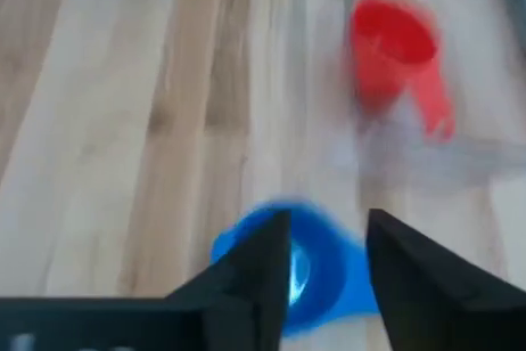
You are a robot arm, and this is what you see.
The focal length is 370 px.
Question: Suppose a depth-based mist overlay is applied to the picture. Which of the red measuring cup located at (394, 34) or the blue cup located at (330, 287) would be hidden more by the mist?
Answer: the red measuring cup

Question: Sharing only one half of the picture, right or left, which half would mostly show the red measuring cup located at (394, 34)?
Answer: right

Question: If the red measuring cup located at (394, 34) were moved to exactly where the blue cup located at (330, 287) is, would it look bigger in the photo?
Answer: yes

